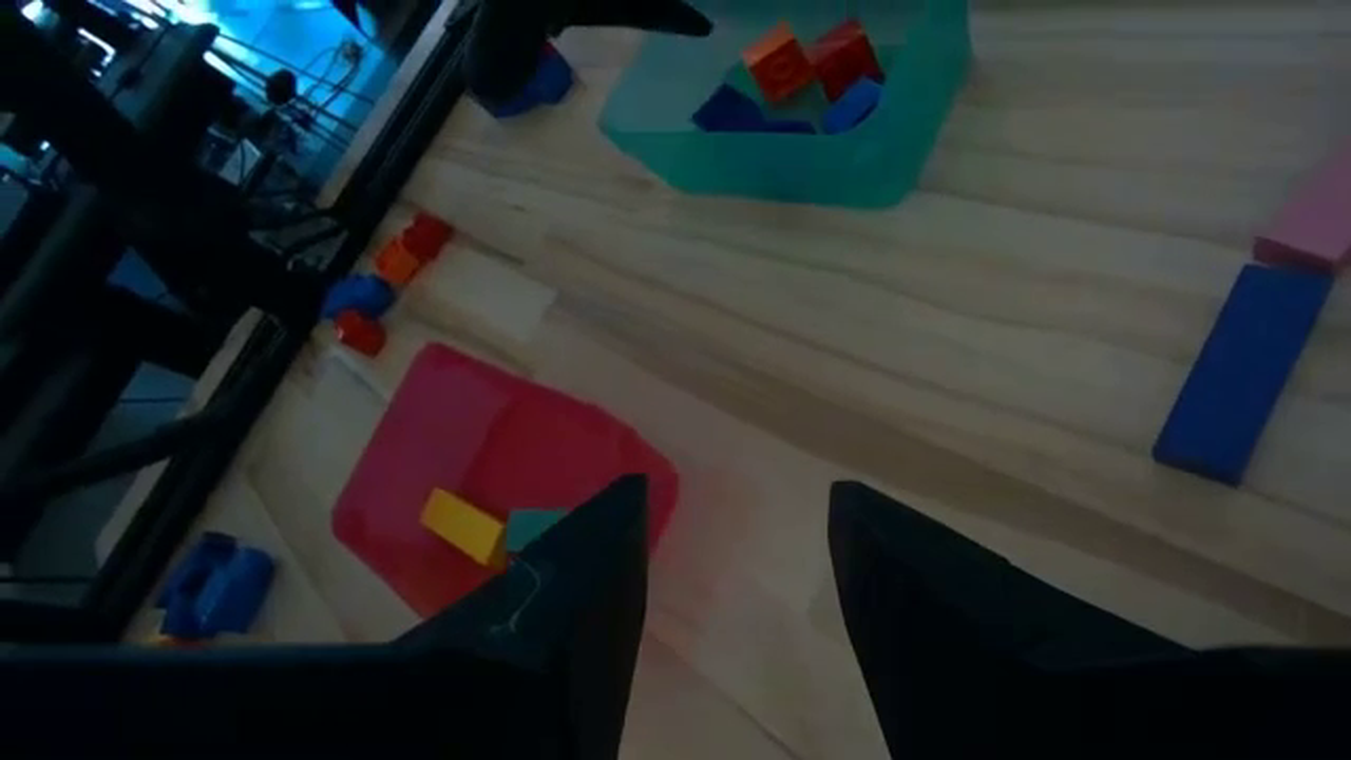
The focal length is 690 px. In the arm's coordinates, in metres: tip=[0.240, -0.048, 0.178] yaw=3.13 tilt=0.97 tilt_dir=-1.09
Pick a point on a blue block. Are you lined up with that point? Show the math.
Blue block: pixel (1269, 315)
Spot straight below the gripper: (1009, 628)
Offset right in the picture: about 0.105 m
Offset up in the picture: about 0.095 m
Picture right, in the arm's axes = (cos(yaw), sin(yaw)) = (cos(3.13), sin(3.13)) = (-1.000, 0.012)
Picture up, in the arm's axes = (-sin(yaw), cos(yaw)) = (-0.012, -1.000)
Move = offset right * picture right + offset up * picture up = 0.105 * (-1.000, 0.012) + 0.095 * (-0.012, -1.000) = (-0.106, -0.094) m
New position = tip + move = (0.240, -0.048) + (-0.106, -0.094) = (0.134, -0.142) m
Length of the move = sqrt((-0.106)^2 + (-0.094)^2) = 0.142 m
Lined up (within 0.02 m)? 0.142 >= 0.02, so no
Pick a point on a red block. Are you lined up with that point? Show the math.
Red block: pixel (841, 53)
Spot straight below the gripper: (1009, 628)
Offset right in the picture: about -0.023 m
Offset up in the picture: about 0.295 m
Picture right, in the arm's axes = (cos(yaw), sin(yaw)) = (cos(3.13), sin(3.13)) = (-1.000, 0.012)
Picture up, in the arm's axes = (-sin(yaw), cos(yaw)) = (-0.012, -1.000)
Move = offset right * picture right + offset up * picture up = -0.023 * (-1.000, 0.012) + 0.295 * (-0.012, -1.000) = (0.019, -0.295) m
New position = tip + move = (0.240, -0.048) + (0.019, -0.295) = (0.259, -0.343) m
Length of the move = sqrt(0.019^2 + (-0.295)^2) = 0.296 m
Lined up (within 0.02 m)? 0.296 >= 0.02, so no
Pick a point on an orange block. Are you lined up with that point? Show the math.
Orange block: pixel (775, 55)
Spot straight below the gripper: (1009, 628)
Offset right in the picture: about -0.061 m
Offset up in the picture: about 0.319 m
Picture right, in the arm's axes = (cos(yaw), sin(yaw)) = (cos(3.13), sin(3.13)) = (-1.000, 0.012)
Picture up, in the arm's axes = (-sin(yaw), cos(yaw)) = (-0.012, -1.000)
Move = offset right * picture right + offset up * picture up = -0.061 * (-1.000, 0.012) + 0.319 * (-0.012, -1.000) = (0.057, -0.320) m
New position = tip + move = (0.240, -0.048) + (0.057, -0.320) = (0.297, -0.368) m
Length of the move = sqrt(0.057^2 + (-0.320)^2) = 0.325 m
Lined up (within 0.02 m)? 0.325 >= 0.02, so no
